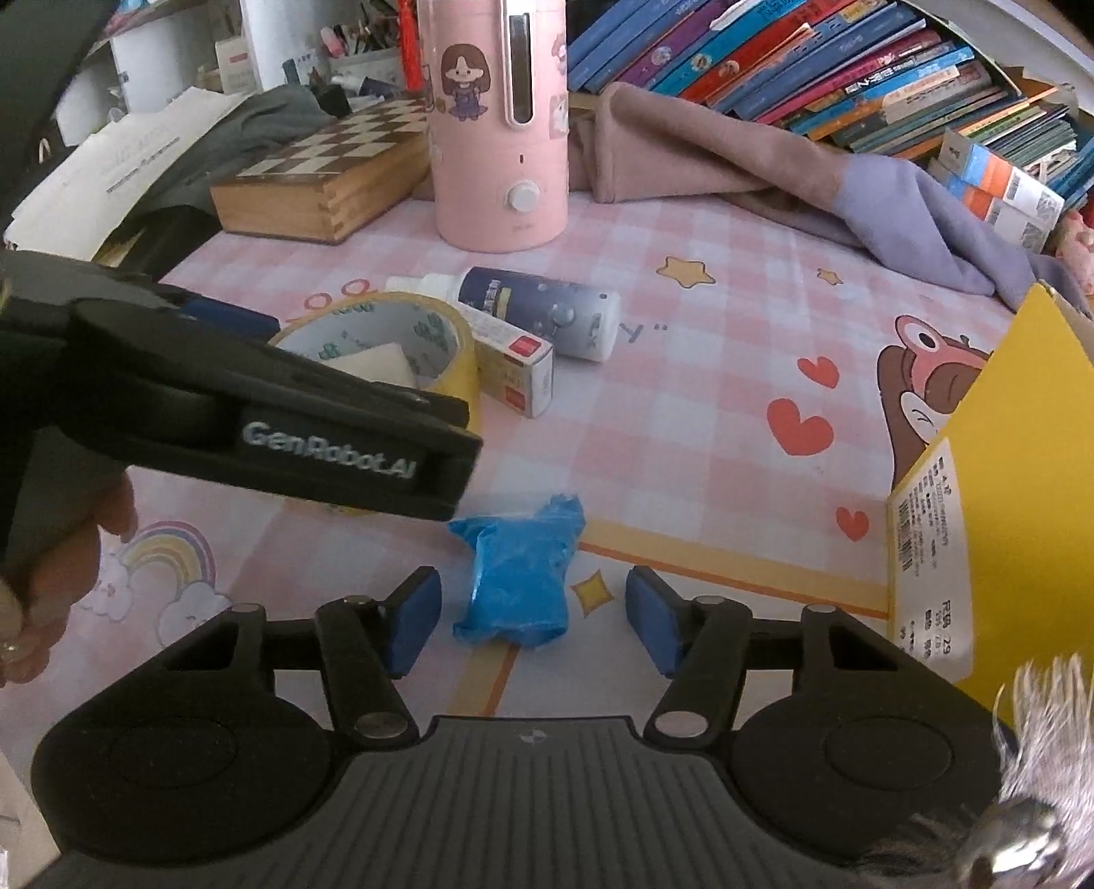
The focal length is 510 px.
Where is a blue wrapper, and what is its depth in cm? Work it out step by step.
Pixel: (517, 582)
Edges: (516, 517), (522, 645)
Size in the image = sqrt((522 - 516)^2 + (645 - 517)^2) = 128 px
Actual size ≈ 4.0 cm
Depth = focal length * actual size / size in the image = 510 * 4.0 / 128 = 15.9 cm
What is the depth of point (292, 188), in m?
0.287
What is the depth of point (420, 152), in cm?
34.1
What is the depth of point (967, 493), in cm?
11.9
